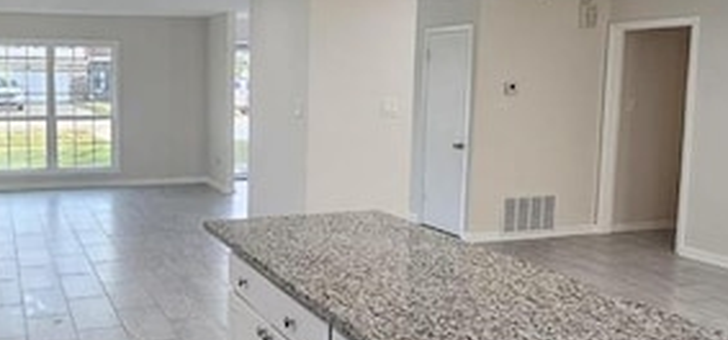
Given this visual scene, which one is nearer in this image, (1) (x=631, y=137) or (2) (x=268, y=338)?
(2) (x=268, y=338)

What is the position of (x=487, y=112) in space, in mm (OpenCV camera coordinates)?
(1020, -524, 6754)

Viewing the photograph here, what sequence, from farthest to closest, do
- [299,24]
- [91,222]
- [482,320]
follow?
[91,222], [299,24], [482,320]

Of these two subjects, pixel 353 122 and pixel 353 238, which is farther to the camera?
pixel 353 122

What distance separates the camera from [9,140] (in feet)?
27.6

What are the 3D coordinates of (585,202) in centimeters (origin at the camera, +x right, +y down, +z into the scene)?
(197, 29, 744)

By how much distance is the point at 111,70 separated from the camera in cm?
893

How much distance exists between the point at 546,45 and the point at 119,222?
14.3 feet

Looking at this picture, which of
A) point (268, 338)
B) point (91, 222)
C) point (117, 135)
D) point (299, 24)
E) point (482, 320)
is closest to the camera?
point (482, 320)

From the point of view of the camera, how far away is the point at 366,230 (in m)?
2.89

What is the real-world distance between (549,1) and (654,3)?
822 millimetres

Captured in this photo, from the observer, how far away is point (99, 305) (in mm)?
4372

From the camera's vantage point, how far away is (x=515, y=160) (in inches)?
274

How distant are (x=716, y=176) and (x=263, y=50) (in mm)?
3815

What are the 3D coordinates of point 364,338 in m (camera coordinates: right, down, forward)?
(-0.01, 0.40, 1.76)

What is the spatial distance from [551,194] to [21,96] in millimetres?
6279

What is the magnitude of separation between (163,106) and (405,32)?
524 cm

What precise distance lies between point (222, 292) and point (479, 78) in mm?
3146

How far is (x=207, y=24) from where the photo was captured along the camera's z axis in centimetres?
945

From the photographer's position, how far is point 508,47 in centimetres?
675

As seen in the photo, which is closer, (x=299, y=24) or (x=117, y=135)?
(x=299, y=24)

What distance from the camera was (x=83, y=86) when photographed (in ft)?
29.0

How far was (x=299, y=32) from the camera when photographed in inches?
189
